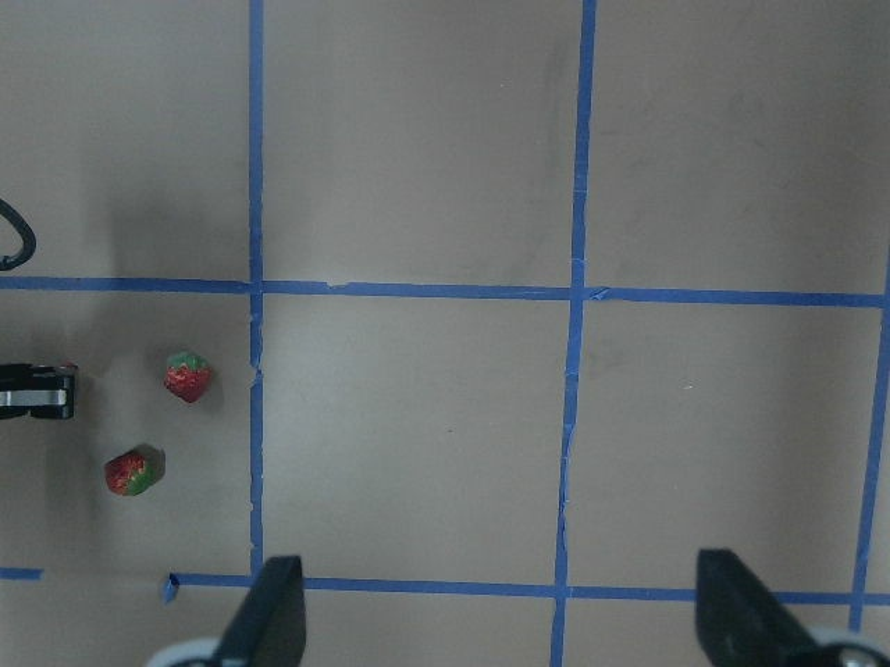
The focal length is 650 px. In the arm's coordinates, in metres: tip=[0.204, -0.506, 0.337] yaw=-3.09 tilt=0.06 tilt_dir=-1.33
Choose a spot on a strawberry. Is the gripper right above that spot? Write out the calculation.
Strawberry: pixel (189, 374)
Going straight down, the gripper lands at: (472, 390)
Error right in the picture ≈ -0.206 m
Error up in the picture ≈ 0.020 m
Picture right, in the arm's axes = (cos(yaw), sin(yaw)) = (cos(-3.09), sin(-3.09)) = (-0.999, -0.052)
Picture up, in the arm's axes = (-sin(yaw), cos(yaw)) = (0.052, -0.999)
Move = error right * picture right + error up * picture up = -0.206 * (-0.999, -0.052) + 0.020 * (0.052, -0.999) = (0.207, -0.009) m
Target = tip + move = (0.204, -0.506) + (0.207, -0.009) = (0.411, -0.515) m
Distance to move = sqrt(0.207^2 + (-0.009)^2) = 0.207 m
Lined up (within 0.02 m)? 0.207 >= 0.02, so no
